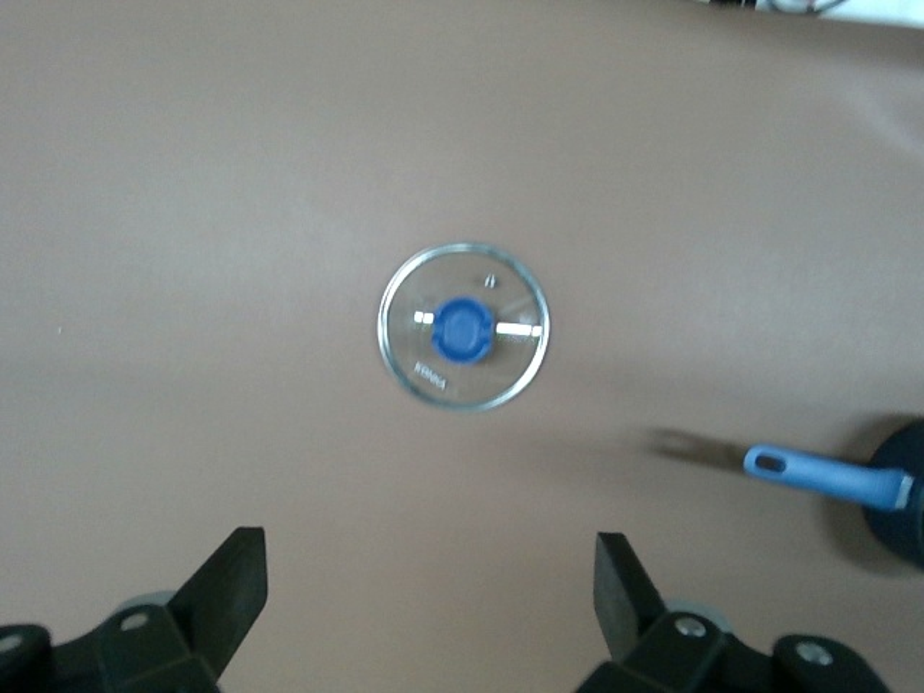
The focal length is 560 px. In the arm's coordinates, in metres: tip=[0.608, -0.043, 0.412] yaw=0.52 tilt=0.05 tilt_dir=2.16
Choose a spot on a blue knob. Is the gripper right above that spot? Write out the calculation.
Blue knob: pixel (464, 321)
Where the gripper would land: (459, 398)
Error right in the image ≈ 0.008 m
Error up in the image ≈ 0.078 m
Image right, in the arm's axes = (cos(yaw), sin(yaw)) = (cos(0.52), sin(0.52)) = (0.868, 0.497)
Image up, in the arm's axes = (-sin(yaw), cos(yaw)) = (-0.497, 0.868)
Move = error right × image right + error up × image up = 0.008 × (0.868, 0.497) + 0.078 × (-0.497, 0.868) = (-0.032, 0.072) m
Goal = tip + move = (0.608, -0.043) + (-0.032, 0.072) = (0.576, 0.029) m
Length of the move = √((-0.032)² + 0.072²) = 0.079 m
Lined up (within 0.02 m)? 0.079 ≥ 0.02, so no
